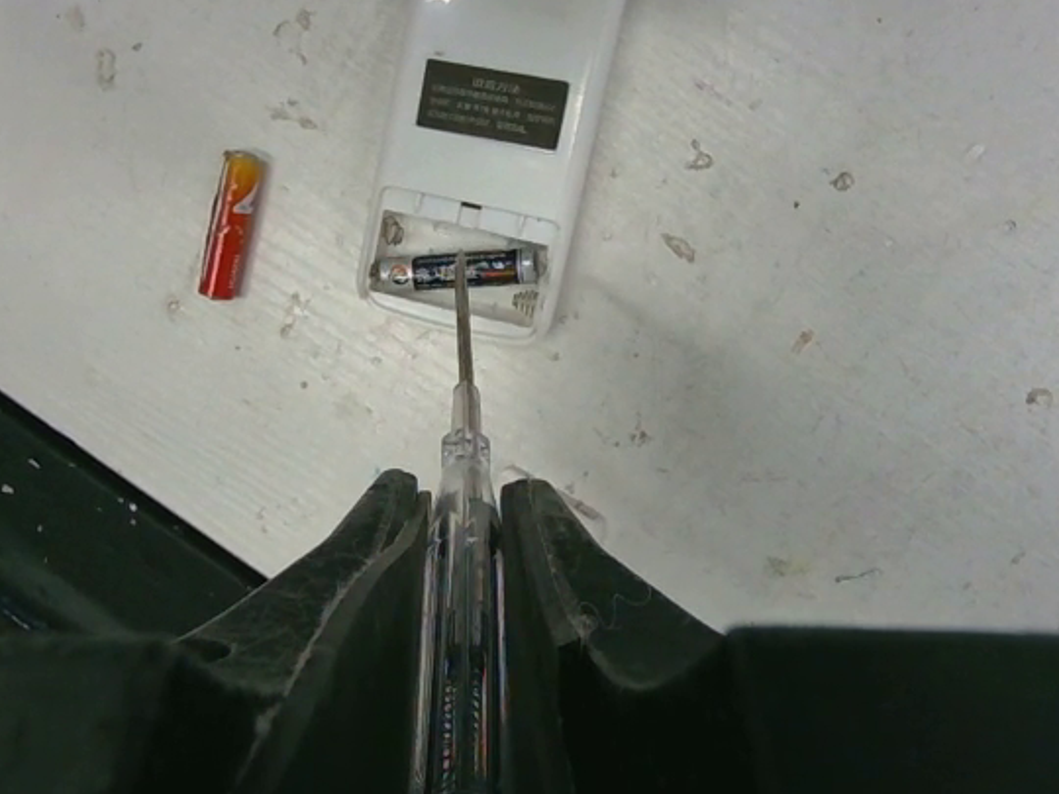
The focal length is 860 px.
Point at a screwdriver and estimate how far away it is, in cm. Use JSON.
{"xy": [453, 649], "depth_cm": 11.0}
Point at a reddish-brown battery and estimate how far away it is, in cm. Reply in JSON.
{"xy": [240, 169], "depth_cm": 24.0}
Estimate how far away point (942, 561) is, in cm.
23.7
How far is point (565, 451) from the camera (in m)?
0.249
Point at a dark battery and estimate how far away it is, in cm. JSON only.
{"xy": [506, 267], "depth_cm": 23.0}
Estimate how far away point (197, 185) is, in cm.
25.2
